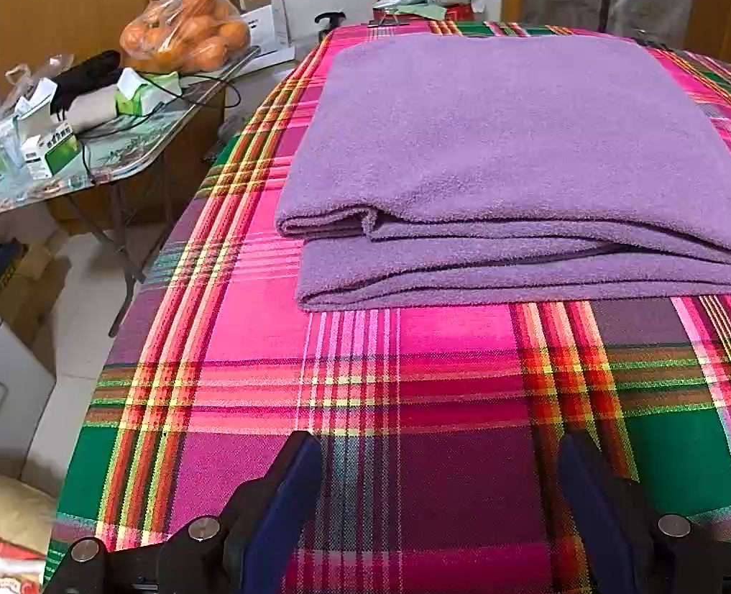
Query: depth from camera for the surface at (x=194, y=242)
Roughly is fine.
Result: 20 centimeters
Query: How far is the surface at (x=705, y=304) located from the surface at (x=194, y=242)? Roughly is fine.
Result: 23 centimeters
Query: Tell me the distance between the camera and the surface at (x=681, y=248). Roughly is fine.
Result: 14 centimeters
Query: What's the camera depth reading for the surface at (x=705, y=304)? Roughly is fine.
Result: 14 centimeters
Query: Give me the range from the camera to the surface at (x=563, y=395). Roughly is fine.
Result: 13 centimeters
